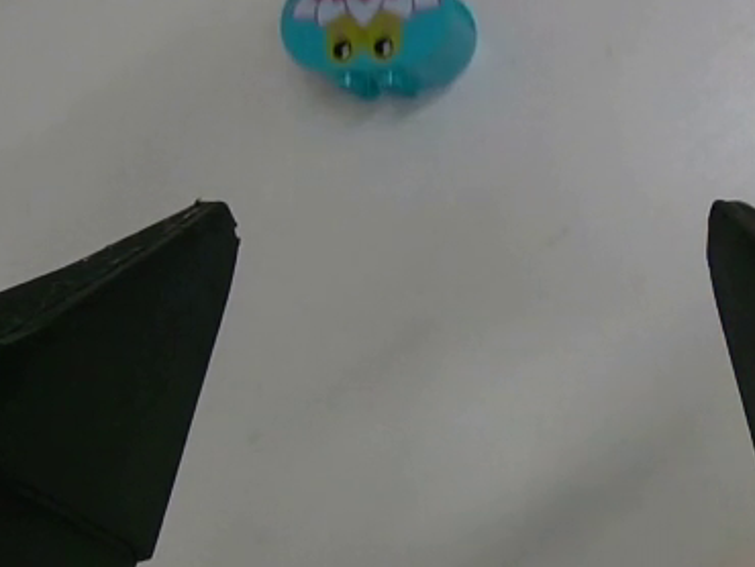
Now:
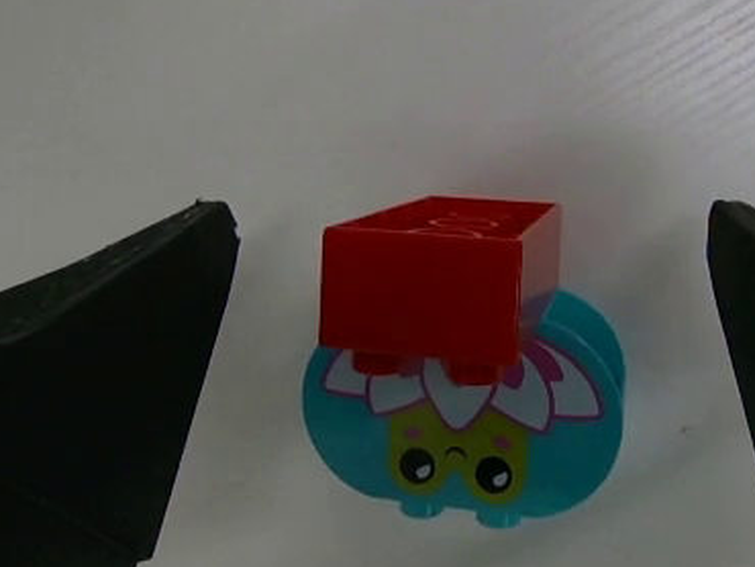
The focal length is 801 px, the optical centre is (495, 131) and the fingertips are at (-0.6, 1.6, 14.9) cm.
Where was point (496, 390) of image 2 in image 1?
[384, 1]
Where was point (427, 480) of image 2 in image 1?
[348, 58]
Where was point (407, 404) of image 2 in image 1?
[336, 17]
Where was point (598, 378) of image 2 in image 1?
out of view
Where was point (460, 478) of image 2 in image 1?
[365, 51]
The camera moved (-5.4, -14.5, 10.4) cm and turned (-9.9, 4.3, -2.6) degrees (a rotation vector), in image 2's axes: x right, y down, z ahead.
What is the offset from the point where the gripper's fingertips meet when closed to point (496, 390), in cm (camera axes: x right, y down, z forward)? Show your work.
Same point in image 1: (384, 1)
Lens distortion: small
With the camera's turn undone = (384, 1) rotated by (9.9, -4.3, 2.6) degrees = (325, -156)
Disparity in y = -156 - 390 = -546 px
Pixels from centre = -156 - 131 = -287 px
Depth = (focal length * move down - pixels from centre * move ahead) / disparity = (801 * (-14.5) - (-287) * 10.4) / (-546) = (-11614.5 - (-2984.8)) / (-546) = -8629.7 / (-546) = 15.8 cm
Right of the camera = (x - centre x) * depth / focal length = (496 - 495) * 15.8 / 801 = 0.0 cm
Down from the camera = (y - centre y) * depth / focal length = (390 - 131) * 15.8 / 801 = 5.1 cm
From the fingertips = (right, down, depth) - fingertips = (0.0, 5.1, 15.8) - (-0.6, 1.6, 14.9) = (0.6, 3.5, 0.9) cm
Would closing now pinch that exact spot? no
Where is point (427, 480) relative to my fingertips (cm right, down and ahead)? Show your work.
Same point in image 1: (348, 58)
Lens distortion: small
With the camera's turn undone = (348, 58) rotated by (9.9, -4.3, 2.6) degrees = (286, -96)
Disparity in y = -96 - 480 = -576 px
Pixels from centre = -96 - 131 = -227 px
Depth = (focal length * move down - pixels from centre * move ahead) / disparity = (801 * (-14.5) - (-227) * 10.4) / (-576) = (-11614.5 - (-2360.8)) / (-576) = -9253.7 / (-576) = 16.1 cm
Right of the camera = (x - centre x) * depth / focal length = (427 - 495) * 16.1 / 801 = -1.4 cm
Down from the camera = (y - centre y) * depth / focal length = (480 - 131) * 16.1 / 801 = 7.0 cm
From the fingertips = (right, down, depth) - fingertips = (-1.4, 7.0, 16.1) - (-0.6, 1.6, 14.9) = (-0.8, 5.4, 1.2) cm
Would closing now pinch that exact spot? no
